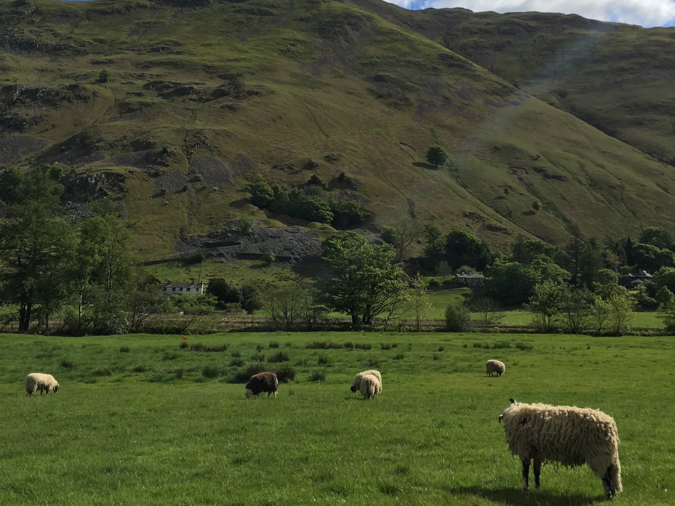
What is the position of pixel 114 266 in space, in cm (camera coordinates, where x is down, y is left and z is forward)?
(165, 2892, 7616)

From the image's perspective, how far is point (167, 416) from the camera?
71.1 feet

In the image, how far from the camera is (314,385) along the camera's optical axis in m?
30.3

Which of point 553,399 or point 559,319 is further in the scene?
point 559,319

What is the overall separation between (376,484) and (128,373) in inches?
1026

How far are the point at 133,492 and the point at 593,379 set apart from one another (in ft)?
89.7

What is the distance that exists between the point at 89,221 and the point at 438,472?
75328 mm

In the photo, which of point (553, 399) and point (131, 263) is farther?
point (131, 263)

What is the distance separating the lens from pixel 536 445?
1197 cm

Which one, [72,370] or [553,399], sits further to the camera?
[72,370]

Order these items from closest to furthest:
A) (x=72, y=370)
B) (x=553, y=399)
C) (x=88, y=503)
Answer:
(x=88, y=503), (x=553, y=399), (x=72, y=370)

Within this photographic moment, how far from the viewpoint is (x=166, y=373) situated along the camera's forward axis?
34.3 m

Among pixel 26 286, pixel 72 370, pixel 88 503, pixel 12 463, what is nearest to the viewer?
pixel 88 503

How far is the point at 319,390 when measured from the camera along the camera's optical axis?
92.1 ft

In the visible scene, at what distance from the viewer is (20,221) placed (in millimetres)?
70816

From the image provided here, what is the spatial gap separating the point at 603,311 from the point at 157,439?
213 ft

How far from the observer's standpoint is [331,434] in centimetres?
1796

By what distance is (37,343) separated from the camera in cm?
4965

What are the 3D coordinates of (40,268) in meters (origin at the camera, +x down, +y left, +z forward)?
(1.76, 35.61, 70.60)

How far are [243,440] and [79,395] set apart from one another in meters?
13.2

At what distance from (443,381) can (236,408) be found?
13554mm

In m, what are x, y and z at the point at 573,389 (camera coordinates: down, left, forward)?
(6.61, -11.48, 28.24)

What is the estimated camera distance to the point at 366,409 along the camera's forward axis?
22.2 m
